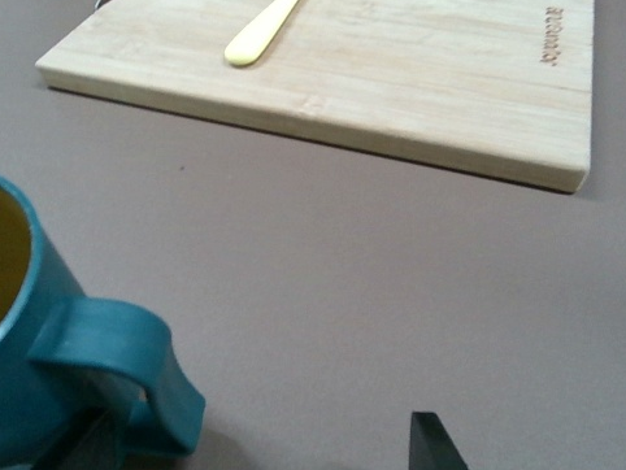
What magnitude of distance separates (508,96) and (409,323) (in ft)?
0.493

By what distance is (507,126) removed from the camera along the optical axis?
0.267 m

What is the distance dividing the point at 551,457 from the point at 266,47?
26.6 centimetres

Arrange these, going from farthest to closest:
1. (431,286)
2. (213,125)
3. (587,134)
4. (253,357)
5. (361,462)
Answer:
(213,125), (587,134), (431,286), (253,357), (361,462)

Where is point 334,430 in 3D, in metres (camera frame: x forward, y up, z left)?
(0.183, -0.072, -0.008)

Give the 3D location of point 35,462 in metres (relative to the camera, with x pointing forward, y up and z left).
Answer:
(0.119, -0.056, 0.068)

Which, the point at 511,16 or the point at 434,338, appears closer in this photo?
the point at 434,338

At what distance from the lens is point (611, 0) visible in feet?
1.239

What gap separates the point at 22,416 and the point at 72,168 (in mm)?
199

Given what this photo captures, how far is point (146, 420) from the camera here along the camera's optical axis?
16.7 centimetres

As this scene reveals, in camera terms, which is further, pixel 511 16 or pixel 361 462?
pixel 511 16

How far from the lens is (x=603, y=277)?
224 millimetres

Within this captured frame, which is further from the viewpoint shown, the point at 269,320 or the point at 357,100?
the point at 357,100

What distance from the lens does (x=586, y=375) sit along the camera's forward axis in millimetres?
195

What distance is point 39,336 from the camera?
0.354ft

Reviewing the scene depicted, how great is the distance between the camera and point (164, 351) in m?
0.123

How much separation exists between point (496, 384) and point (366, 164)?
13.1cm

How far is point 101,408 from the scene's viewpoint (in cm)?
14.6

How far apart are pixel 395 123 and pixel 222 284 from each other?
125 millimetres

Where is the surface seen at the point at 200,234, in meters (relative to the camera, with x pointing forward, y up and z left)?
(0.245, 0.000, 0.055)

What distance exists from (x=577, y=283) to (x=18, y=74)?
0.365 metres

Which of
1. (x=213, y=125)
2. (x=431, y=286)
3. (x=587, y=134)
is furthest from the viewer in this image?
(x=213, y=125)

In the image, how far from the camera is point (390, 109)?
278mm
